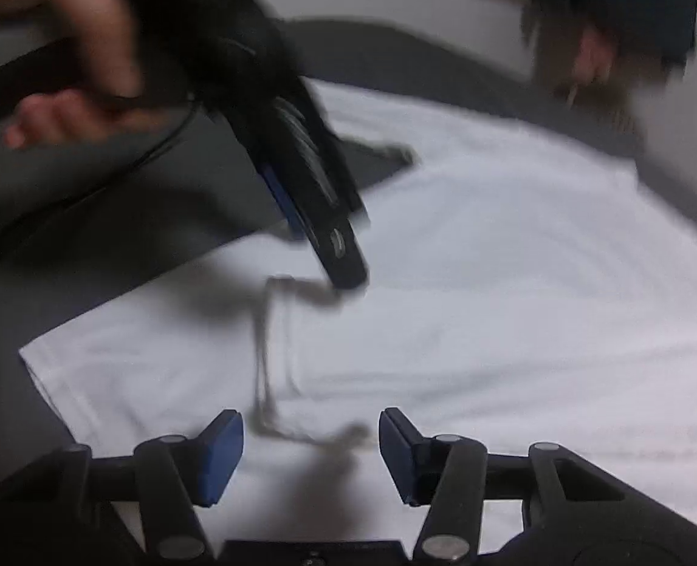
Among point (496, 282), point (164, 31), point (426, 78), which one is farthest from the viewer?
point (426, 78)

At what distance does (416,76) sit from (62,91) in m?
0.50

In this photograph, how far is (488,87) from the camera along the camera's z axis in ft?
1.95

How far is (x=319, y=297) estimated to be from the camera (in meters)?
0.24

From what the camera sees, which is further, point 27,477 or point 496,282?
point 496,282

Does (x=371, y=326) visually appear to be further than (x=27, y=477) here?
Yes

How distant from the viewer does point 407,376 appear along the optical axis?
215mm

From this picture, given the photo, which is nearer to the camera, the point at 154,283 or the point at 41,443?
the point at 41,443

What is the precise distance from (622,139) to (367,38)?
1.440ft

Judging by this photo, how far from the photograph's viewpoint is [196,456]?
0.09 metres

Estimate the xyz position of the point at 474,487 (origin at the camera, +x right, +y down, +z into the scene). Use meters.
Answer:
(0.024, 0.037, 0.074)

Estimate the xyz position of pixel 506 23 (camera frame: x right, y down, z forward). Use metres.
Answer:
(0.519, -0.839, 1.227)

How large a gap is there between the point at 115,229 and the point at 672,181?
0.70m

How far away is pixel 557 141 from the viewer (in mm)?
501

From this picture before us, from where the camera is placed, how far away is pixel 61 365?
182 millimetres

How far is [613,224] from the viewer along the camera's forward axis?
1.258ft

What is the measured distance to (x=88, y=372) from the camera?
18.4cm

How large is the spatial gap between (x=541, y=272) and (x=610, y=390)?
0.10m

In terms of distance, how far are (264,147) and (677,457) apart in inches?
11.15

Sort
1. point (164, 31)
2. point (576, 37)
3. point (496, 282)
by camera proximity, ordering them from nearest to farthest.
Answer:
1. point (164, 31)
2. point (496, 282)
3. point (576, 37)

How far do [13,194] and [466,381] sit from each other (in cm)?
32.8

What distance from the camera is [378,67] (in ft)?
1.82

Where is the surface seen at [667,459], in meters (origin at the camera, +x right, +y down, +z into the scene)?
(0.195, 0.101, 0.208)
